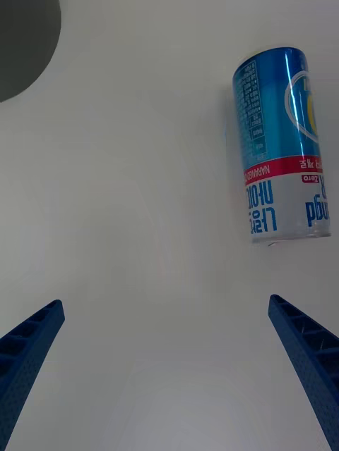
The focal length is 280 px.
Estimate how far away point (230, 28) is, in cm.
24.6
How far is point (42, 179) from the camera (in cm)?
26.7
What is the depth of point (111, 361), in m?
0.23
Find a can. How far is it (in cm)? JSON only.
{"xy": [283, 145], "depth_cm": 17.9}
